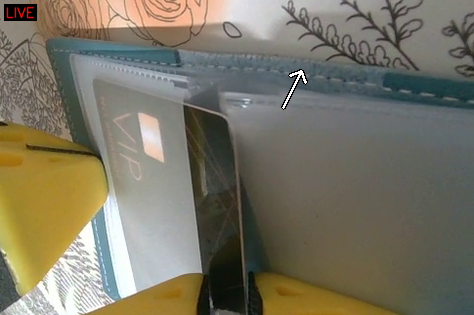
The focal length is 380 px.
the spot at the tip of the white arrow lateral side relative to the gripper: right
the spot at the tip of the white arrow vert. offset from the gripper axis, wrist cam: up: 55 millimetres
